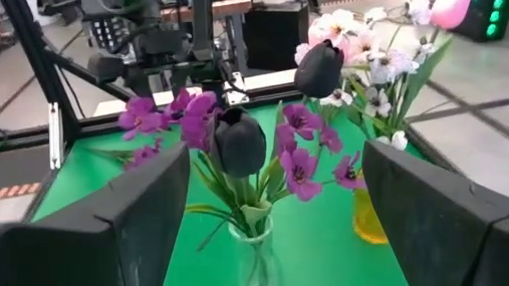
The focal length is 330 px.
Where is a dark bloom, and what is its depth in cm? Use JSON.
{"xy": [316, 77], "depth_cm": 25.0}
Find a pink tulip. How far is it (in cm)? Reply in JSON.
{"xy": [450, 6], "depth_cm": 32.5}
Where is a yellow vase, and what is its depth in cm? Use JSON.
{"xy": [367, 227], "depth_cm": 45.1}
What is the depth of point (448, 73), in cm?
292.8
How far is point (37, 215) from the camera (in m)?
0.600
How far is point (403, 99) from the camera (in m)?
0.363
